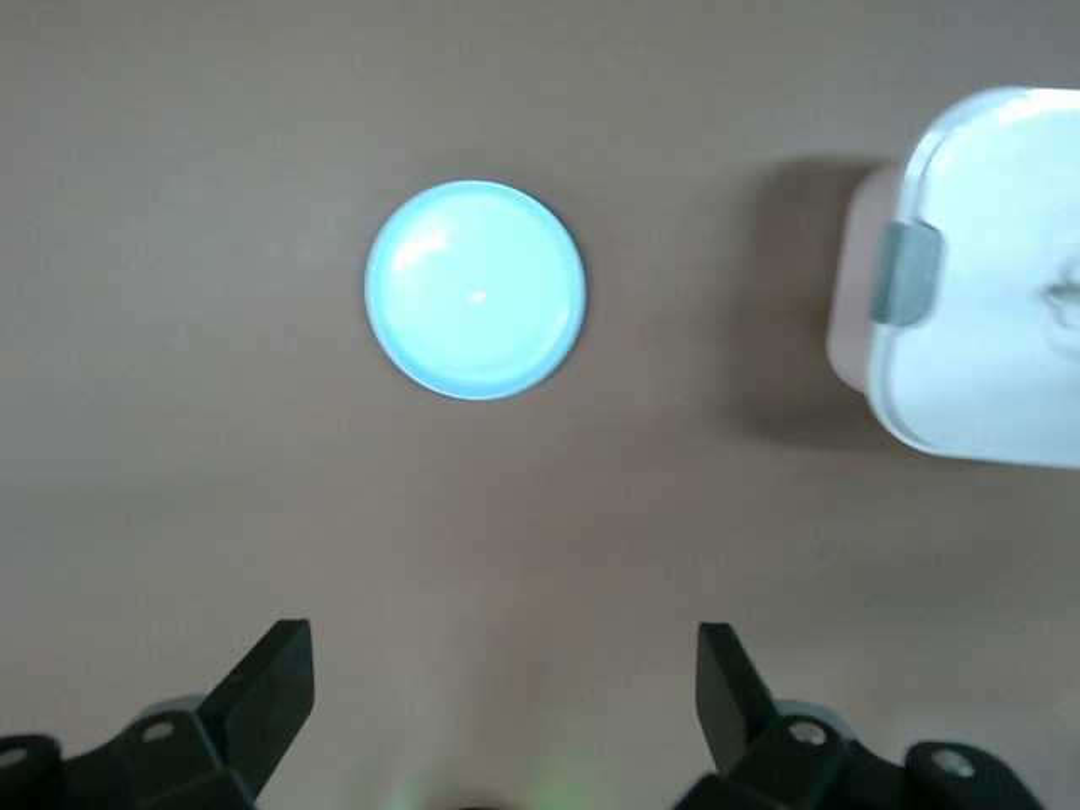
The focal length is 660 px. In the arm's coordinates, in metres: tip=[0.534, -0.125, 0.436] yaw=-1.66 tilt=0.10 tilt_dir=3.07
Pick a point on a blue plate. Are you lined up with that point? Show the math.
Blue plate: at (475, 286)
Spot straight below the gripper: (533, 391)
Error right in the picture ≈ -0.049 m
Error up in the picture ≈ 0.095 m
Picture right, in the arm's axes = (cos(yaw), sin(yaw)) = (cos(-1.66), sin(-1.66)) = (-0.089, -0.996)
Picture up, in the arm's axes = (-sin(yaw), cos(yaw)) = (0.996, -0.089)
Move = error right × picture right + error up × picture up = -0.049 × (-0.089, -0.996) + 0.095 × (0.996, -0.089) = (0.099, 0.040) m
Target = tip + move = (0.534, -0.125) + (0.099, 0.040) = (0.633, -0.085) m
Length of the move = √(0.099² + 0.040²) = 0.107 m
Lined up (within 0.02 m)? 0.107 ≥ 0.02, so no
